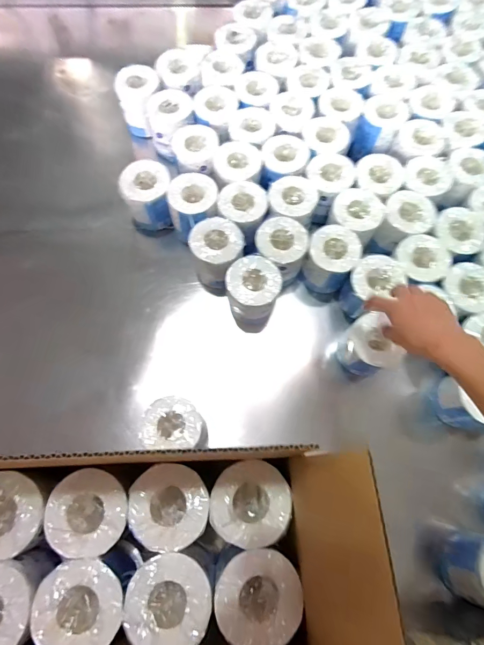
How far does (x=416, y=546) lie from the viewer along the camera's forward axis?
2.227ft

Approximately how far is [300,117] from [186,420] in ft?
2.161

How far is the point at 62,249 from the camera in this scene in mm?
927

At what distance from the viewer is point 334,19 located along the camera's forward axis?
2.937ft

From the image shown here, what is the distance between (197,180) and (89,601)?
0.671 m

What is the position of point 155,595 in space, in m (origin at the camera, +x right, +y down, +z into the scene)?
(-0.095, 0.300, 0.412)

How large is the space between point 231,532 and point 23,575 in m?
0.230

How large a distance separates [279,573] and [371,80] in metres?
0.949

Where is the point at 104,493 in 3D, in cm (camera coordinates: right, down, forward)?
(-16.4, 20.5, 45.0)

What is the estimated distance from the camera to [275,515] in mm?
439

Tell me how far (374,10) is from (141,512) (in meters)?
1.163

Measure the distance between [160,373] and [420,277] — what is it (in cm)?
56.1

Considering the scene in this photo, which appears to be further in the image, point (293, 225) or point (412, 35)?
point (412, 35)

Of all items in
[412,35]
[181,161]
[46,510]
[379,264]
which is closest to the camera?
[46,510]

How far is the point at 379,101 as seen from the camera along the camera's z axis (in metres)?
0.813

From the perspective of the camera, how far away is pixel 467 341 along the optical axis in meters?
0.430

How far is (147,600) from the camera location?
409mm

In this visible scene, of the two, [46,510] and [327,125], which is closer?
[46,510]

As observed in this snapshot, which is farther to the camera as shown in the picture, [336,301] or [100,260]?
[100,260]

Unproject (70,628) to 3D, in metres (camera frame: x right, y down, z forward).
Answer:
(-0.184, 0.327, 0.401)

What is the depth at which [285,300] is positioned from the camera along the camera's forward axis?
33.53 inches

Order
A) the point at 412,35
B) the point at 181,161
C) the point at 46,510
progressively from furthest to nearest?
the point at 412,35, the point at 181,161, the point at 46,510

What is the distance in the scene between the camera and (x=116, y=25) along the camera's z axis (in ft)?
3.520
